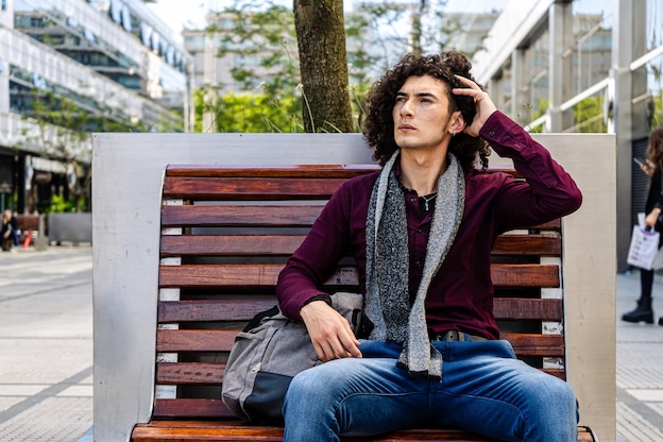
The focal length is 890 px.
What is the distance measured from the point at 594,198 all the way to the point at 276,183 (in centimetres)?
116

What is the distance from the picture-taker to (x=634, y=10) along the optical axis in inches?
652

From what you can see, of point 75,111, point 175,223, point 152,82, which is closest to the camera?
point 175,223

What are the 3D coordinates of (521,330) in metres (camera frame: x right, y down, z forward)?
(0.69, 0.40, 3.25)

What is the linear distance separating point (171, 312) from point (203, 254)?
233mm

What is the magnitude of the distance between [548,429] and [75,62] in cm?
4790

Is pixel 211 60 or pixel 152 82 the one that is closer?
pixel 211 60

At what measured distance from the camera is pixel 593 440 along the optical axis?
8.21 ft

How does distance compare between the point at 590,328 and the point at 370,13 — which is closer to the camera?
the point at 590,328

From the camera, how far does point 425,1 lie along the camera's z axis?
16.3 metres

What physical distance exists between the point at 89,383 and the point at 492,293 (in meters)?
3.27

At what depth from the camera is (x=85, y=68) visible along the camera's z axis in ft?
160

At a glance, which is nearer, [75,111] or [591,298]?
[591,298]

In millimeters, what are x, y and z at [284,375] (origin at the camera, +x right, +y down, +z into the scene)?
(-142, 464, 2674)

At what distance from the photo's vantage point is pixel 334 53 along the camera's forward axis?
14.3 ft

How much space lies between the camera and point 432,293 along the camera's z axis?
2760 millimetres

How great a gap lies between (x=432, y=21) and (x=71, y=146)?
25.9 meters

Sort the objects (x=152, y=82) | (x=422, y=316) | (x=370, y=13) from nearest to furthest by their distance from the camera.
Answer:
(x=422, y=316) < (x=370, y=13) < (x=152, y=82)

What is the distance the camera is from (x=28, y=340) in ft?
23.3

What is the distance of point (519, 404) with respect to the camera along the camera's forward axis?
2427 millimetres

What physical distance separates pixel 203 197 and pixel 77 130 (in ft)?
119

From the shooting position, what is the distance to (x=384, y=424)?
252cm

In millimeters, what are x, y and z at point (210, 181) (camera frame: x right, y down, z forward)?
(-434, -144, 3211)
